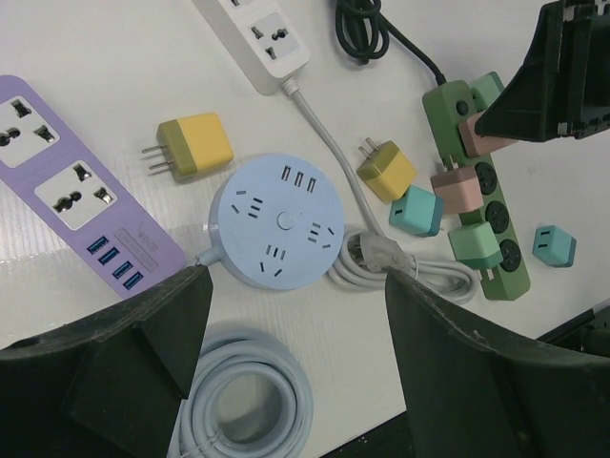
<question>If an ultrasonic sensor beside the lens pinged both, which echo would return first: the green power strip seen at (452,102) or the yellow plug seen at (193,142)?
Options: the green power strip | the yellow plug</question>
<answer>the yellow plug</answer>
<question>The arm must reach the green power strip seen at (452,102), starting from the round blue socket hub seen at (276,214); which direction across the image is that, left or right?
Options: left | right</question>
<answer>right</answer>
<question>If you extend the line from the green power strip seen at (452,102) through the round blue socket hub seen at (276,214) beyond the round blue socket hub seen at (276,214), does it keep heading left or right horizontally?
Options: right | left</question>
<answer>left</answer>
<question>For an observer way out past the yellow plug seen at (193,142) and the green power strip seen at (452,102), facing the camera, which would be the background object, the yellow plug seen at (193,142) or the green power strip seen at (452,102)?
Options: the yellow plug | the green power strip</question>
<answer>the yellow plug</answer>
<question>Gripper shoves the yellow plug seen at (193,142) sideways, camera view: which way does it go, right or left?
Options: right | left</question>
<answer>left</answer>
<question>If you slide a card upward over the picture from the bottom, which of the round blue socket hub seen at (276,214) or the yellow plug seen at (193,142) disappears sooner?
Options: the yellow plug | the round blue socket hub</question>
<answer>the round blue socket hub</answer>
